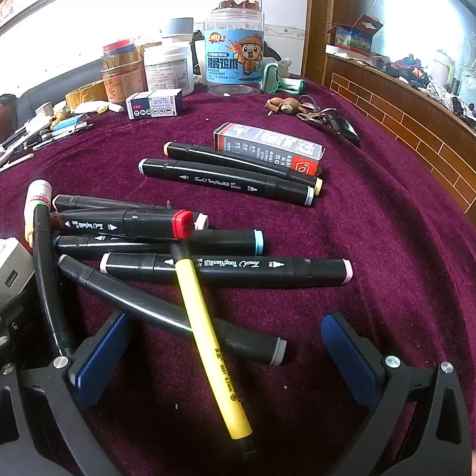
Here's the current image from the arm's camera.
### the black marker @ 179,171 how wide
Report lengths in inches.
approximately 0.7 in

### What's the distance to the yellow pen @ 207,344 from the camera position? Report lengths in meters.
approximately 0.084 m

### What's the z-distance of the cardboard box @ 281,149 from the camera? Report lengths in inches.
approximately 6.5 in

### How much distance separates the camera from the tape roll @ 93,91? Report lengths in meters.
approximately 0.344 m

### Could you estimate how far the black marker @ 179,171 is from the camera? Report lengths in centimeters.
approximately 17.0 cm

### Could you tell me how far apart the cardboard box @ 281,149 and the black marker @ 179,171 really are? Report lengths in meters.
approximately 0.083 m

